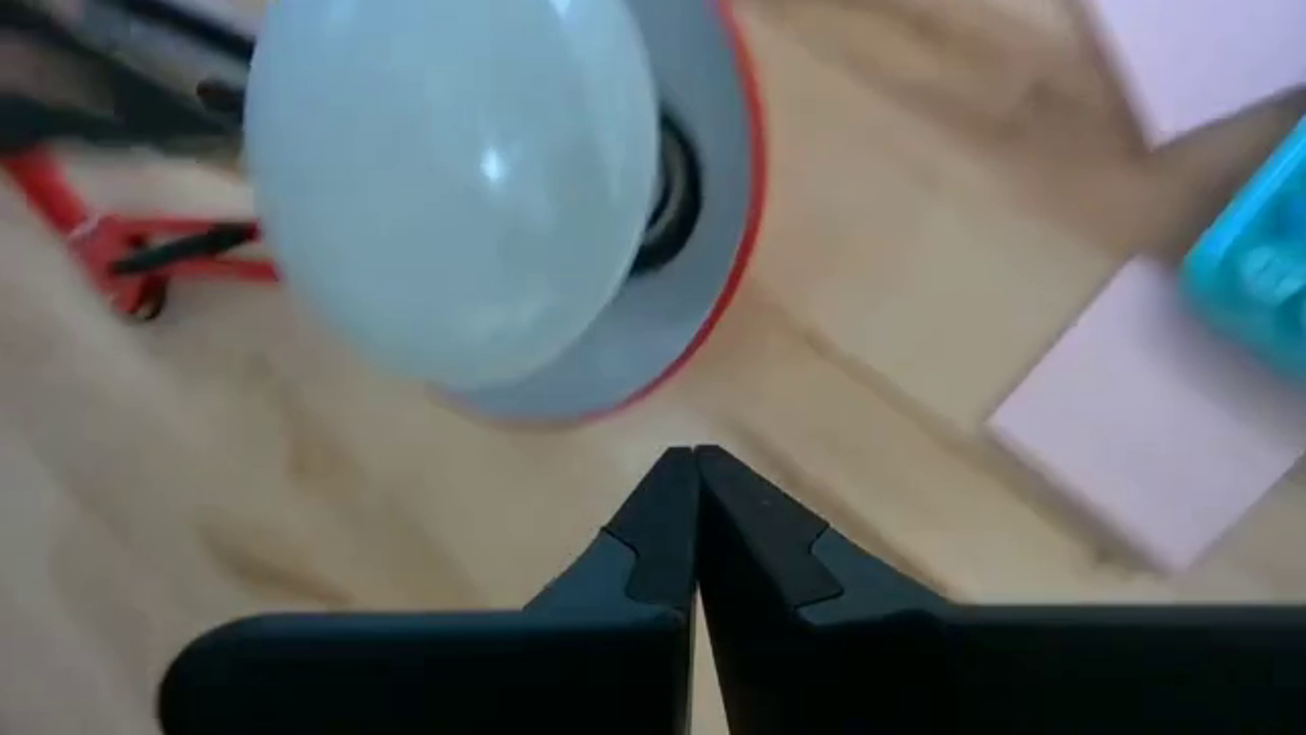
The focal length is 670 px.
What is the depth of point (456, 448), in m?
0.307
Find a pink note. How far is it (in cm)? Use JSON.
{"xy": [1153, 421], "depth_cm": 22.2}
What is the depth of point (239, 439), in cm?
34.5
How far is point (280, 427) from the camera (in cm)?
33.8
